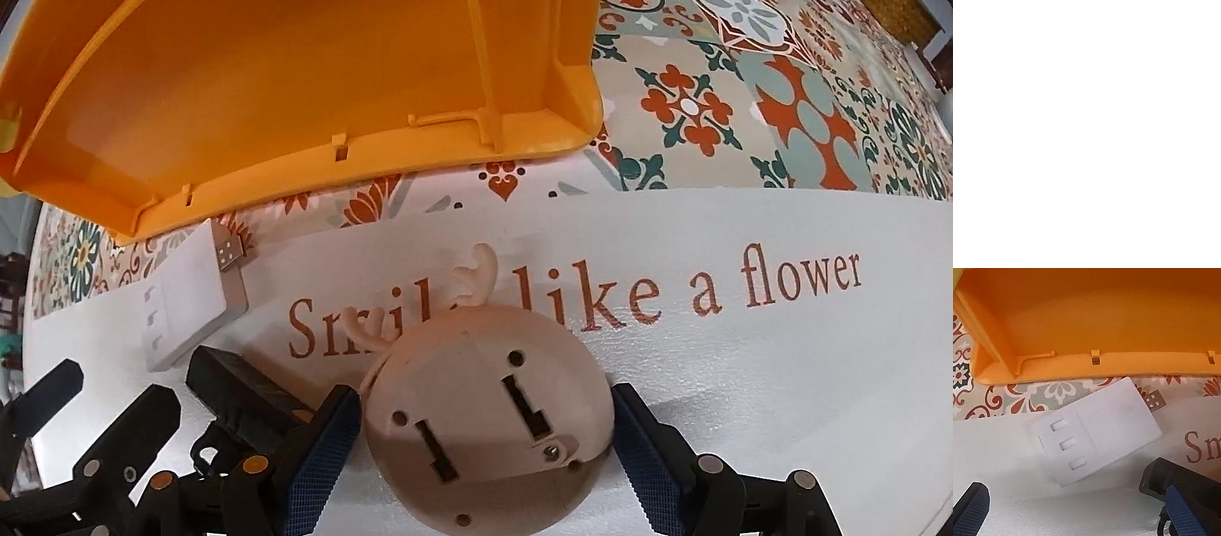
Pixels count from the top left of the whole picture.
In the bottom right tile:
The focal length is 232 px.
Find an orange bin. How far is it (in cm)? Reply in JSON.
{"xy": [1136, 316], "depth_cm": 12.5}
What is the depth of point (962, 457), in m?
0.167
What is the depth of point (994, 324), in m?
0.118
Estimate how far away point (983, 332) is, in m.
0.110
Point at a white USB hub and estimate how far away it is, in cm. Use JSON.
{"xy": [1099, 433], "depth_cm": 15.0}
